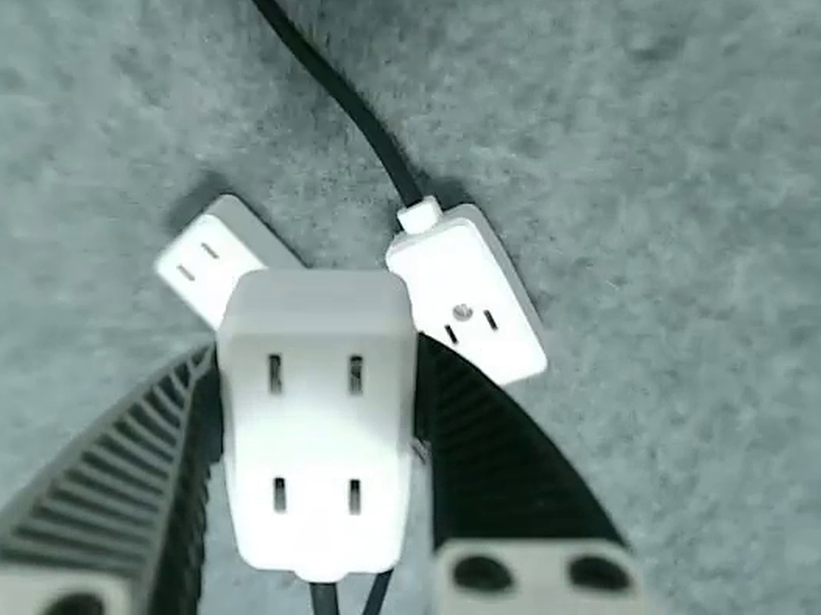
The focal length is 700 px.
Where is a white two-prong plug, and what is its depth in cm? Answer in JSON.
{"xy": [472, 304], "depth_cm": 19.6}
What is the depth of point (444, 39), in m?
0.18
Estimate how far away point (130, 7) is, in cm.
20.8
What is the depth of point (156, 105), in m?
0.22
